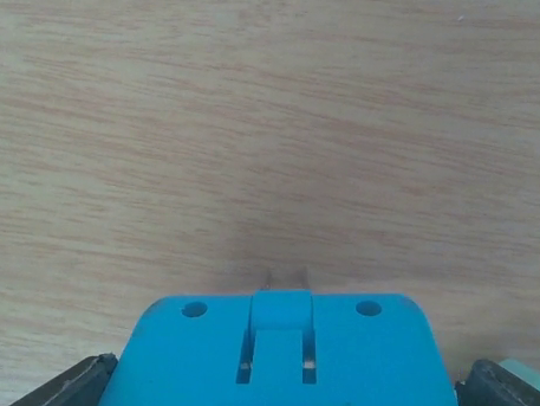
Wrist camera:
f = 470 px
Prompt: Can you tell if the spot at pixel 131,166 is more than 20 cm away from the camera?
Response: No.

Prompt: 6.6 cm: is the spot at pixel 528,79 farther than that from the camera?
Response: Yes.

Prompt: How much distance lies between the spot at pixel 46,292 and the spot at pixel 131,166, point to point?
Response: 4.4 cm.

